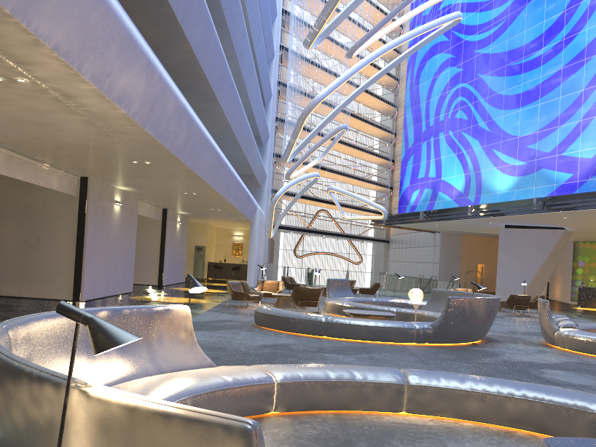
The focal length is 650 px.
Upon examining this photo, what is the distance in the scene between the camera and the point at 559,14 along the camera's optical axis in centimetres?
2961

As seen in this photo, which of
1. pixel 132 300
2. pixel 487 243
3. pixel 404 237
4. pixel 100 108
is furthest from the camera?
pixel 404 237

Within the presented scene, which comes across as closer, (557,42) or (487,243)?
(557,42)

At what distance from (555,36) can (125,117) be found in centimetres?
2548

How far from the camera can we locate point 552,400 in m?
5.91

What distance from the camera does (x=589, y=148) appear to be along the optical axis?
27080 mm

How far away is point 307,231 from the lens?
50.4 m

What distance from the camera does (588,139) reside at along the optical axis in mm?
27173

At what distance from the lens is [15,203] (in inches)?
691

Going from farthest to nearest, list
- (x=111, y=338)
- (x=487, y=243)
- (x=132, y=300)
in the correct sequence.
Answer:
(x=487, y=243)
(x=132, y=300)
(x=111, y=338)

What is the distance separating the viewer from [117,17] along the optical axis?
7528 millimetres

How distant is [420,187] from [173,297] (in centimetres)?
2301

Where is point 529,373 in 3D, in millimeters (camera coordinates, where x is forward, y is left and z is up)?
(9838, -3498, -2281)

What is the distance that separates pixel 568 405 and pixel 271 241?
45.7 metres

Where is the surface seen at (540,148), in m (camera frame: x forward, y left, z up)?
(30.04, -10.98, 3.37)

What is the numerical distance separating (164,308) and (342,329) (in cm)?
688

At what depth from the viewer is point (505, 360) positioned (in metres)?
11.1

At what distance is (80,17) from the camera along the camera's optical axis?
6.70 metres

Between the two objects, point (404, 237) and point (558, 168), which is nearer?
point (558, 168)

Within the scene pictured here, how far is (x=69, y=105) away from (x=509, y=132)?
89.3ft

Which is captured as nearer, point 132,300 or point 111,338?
point 111,338

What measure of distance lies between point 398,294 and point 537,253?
7.44 meters

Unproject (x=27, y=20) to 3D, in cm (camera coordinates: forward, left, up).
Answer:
(583, 245, 183)
